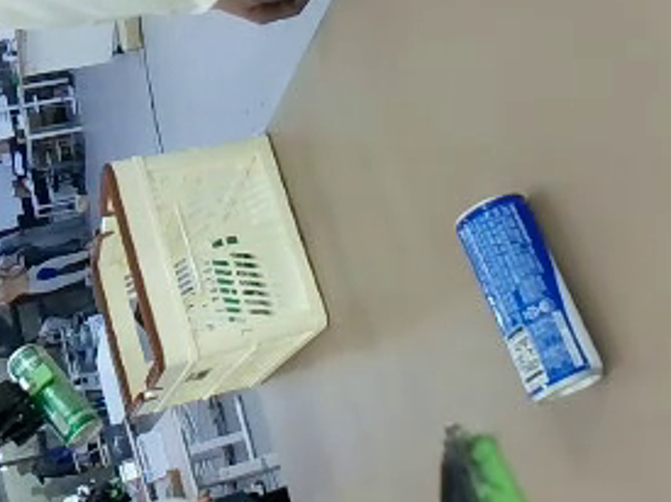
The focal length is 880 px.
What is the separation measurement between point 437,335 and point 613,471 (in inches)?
9.30

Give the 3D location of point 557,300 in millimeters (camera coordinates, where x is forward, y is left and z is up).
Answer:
(550, -143, -32)

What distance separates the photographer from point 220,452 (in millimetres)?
4192

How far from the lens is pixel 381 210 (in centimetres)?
82.0

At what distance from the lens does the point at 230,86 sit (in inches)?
133.77

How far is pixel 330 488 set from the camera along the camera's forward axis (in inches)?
44.08

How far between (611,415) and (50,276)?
4.713 m

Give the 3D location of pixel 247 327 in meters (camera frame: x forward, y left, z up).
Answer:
(0.971, 0.097, -0.086)

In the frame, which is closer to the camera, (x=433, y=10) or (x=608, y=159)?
(x=608, y=159)

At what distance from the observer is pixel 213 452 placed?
4148 millimetres

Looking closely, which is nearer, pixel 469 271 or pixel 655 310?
pixel 655 310

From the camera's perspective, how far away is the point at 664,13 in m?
0.442

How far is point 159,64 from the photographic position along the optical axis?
433.0cm

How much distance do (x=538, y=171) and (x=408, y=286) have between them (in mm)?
243

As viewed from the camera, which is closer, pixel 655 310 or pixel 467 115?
pixel 655 310

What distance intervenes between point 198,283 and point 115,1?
34.6 centimetres

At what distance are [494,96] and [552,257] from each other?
0.121 meters

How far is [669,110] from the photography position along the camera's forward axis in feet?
1.498

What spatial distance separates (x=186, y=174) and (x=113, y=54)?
13.288 ft

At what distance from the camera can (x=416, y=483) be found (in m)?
0.871

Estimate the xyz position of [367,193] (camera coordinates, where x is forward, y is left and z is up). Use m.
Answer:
(0.841, -0.031, 0.055)
